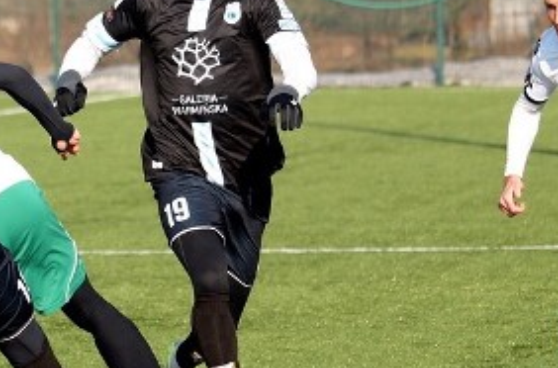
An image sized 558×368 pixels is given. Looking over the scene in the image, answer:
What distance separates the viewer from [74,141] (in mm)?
12955

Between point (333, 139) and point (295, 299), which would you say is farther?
point (333, 139)

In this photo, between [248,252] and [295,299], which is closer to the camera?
[248,252]

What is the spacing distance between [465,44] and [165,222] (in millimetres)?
44429

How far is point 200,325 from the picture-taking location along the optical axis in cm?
1472

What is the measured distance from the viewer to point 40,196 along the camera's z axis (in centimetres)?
1386

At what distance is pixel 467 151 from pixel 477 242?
478 inches

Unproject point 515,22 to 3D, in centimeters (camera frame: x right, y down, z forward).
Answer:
(336, -229, 6044)

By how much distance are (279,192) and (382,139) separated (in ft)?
28.5

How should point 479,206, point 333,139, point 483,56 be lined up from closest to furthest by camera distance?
1. point 479,206
2. point 333,139
3. point 483,56

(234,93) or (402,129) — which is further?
(402,129)

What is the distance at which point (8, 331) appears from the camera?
504 inches

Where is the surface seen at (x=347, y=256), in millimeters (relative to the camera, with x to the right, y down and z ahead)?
(421, 446, 26160)

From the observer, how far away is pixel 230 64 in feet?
50.1

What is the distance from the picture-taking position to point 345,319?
70.3ft

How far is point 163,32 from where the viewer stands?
50.5ft

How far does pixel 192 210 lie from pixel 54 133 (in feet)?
7.62

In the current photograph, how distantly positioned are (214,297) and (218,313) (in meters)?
0.08

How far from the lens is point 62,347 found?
20385 mm

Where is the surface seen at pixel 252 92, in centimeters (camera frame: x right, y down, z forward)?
(-10, -33, 1532)

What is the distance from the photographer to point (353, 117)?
47673mm

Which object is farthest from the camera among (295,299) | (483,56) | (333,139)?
(483,56)

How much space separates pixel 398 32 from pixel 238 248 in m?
46.2
